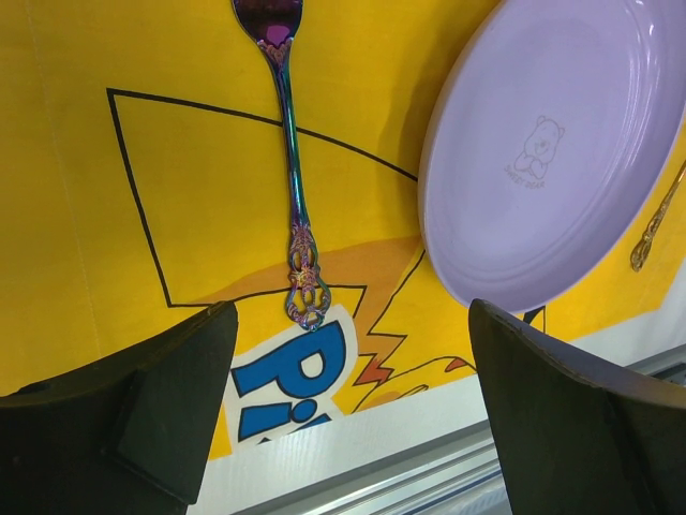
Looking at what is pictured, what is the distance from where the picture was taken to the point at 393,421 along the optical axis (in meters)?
0.311

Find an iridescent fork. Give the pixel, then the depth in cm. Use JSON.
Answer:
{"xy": [294, 181], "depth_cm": 18.2}

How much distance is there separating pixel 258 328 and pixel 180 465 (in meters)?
0.111

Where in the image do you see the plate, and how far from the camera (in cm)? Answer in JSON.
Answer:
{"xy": [548, 161], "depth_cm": 25.3}

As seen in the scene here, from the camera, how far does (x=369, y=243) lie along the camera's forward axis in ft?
0.721

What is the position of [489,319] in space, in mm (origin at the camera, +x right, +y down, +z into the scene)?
(43, 18, 127)

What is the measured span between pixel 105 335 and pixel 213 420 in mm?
80

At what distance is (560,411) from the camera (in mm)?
83

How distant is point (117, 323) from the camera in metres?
0.175

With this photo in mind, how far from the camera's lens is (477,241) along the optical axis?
0.254m

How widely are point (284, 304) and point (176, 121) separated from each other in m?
0.100

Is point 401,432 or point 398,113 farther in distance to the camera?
point 401,432

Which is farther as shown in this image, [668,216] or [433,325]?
[668,216]

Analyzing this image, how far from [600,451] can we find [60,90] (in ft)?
0.561

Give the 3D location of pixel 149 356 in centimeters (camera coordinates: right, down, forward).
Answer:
(-4.5, 2.2, 9.4)

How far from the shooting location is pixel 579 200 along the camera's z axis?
0.284m

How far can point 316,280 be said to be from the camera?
0.705 ft

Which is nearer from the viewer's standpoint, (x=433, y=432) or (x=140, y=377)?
(x=140, y=377)

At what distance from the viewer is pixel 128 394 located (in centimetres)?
7.9
